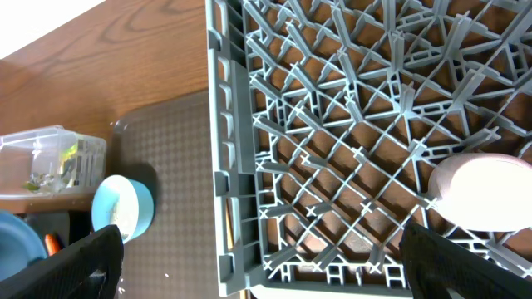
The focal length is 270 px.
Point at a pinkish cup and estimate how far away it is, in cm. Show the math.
Position in the image: (487, 191)
Endpoints: (478, 231), (481, 153)
Apparent size = √((481 − 478)² + (231 − 153)²) = 78 px
Physical size ≈ 6.3 cm
Distance from the camera = focal length × physical size ÷ apparent size = 270 × 6.3 ÷ 78 = 21.8 cm
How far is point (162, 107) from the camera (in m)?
0.51
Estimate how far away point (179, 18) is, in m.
0.52
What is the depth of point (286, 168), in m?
0.36
